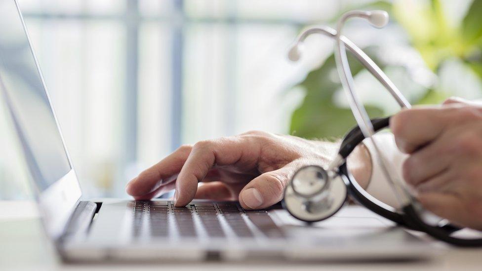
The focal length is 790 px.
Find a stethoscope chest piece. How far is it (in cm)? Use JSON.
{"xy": [314, 194], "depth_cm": 54.9}
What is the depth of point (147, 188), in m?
0.69
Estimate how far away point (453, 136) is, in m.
0.52
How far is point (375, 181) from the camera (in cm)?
69.7
